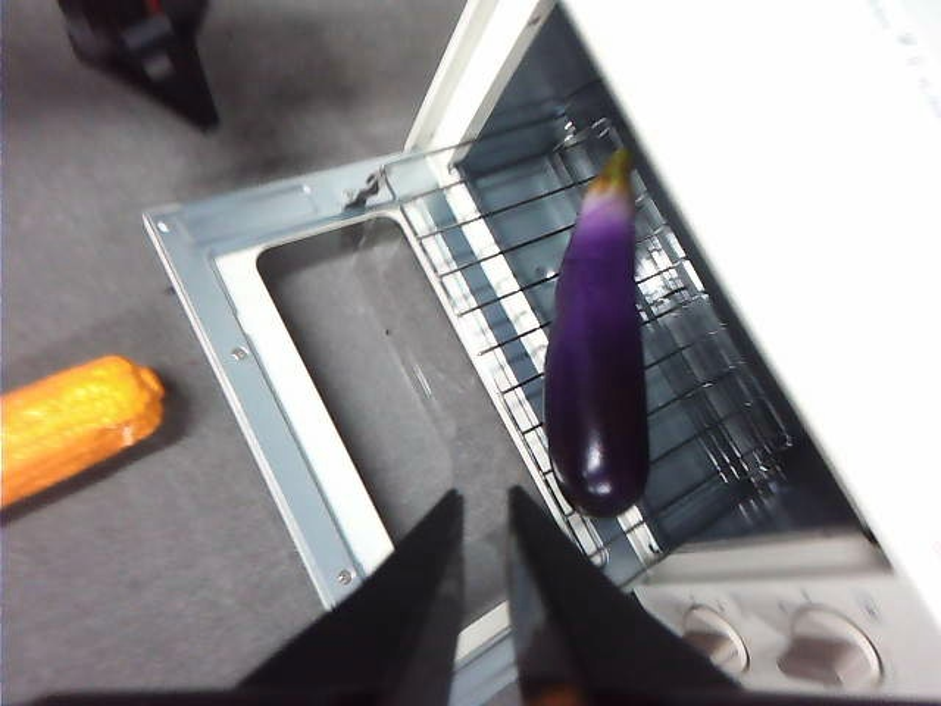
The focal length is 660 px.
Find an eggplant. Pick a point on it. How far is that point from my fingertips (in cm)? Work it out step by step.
Where the fingertips would meet: at (487, 510), depth ≈ 12.3 cm
Eggplant: at (594, 361), depth ≈ 31.3 cm
Forward = object depth - fingertip depth = 31.3 - 12.3 = 19.0 cm
Right of the fingertips ≈ 5.2 cm
Down from the fingertips ≈ -2.5 cm
Straight-line distance = √(forward² + right² + down²) = √(19.0² + 5.2² + (-2.5)²) = 19.9 cm
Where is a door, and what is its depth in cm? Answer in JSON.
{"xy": [278, 427], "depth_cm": 33.4}
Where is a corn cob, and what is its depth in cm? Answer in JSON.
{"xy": [74, 424], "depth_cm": 29.5}
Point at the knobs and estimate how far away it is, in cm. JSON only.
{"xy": [716, 640], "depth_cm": 32.6}
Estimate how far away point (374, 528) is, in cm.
34.0
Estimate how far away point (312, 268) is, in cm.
40.7
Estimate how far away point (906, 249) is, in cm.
29.0
